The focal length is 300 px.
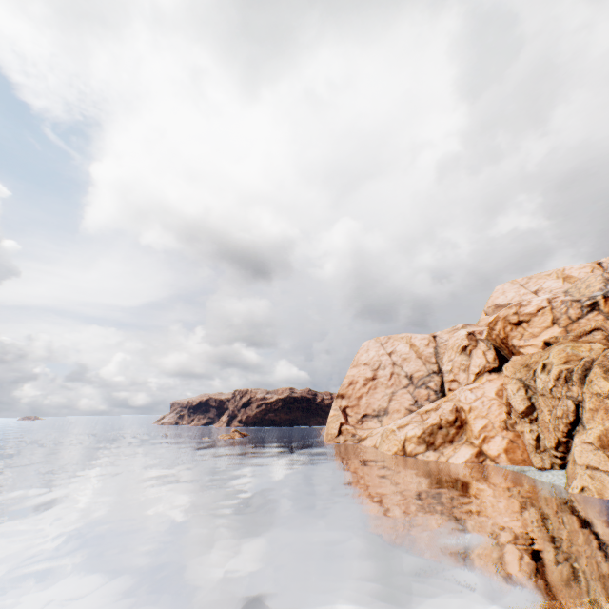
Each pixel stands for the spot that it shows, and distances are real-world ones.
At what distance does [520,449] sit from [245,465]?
37986 mm

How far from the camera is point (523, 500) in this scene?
85.5 ft

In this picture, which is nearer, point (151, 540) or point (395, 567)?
point (395, 567)

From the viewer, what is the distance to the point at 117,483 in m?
33.2

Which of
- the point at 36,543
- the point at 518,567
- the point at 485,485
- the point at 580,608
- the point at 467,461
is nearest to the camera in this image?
the point at 580,608

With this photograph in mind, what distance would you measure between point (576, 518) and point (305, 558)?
2005 centimetres

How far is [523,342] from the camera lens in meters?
52.2

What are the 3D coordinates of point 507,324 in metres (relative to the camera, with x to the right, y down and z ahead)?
(37.07, 3.73, 55.56)

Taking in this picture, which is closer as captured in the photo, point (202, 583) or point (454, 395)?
point (202, 583)

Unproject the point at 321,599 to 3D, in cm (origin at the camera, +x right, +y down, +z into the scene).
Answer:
(71, 1252, 1295)

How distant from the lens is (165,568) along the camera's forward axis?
1557cm

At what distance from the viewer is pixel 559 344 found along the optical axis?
41625 mm

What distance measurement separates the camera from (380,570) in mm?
15172

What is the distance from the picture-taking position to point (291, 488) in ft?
100

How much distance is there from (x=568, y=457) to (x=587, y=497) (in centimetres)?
690

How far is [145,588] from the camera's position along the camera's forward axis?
13.9m

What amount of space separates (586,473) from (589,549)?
1520 cm

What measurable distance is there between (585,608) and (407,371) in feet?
224

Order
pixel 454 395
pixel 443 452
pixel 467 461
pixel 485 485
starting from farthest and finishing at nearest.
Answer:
pixel 454 395
pixel 443 452
pixel 467 461
pixel 485 485

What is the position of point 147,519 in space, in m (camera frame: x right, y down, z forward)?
(-11.55, 15.83, 22.47)

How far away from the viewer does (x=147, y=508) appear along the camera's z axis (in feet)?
81.6

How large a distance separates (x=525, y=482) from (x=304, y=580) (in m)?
29.5

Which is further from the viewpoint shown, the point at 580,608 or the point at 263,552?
the point at 263,552
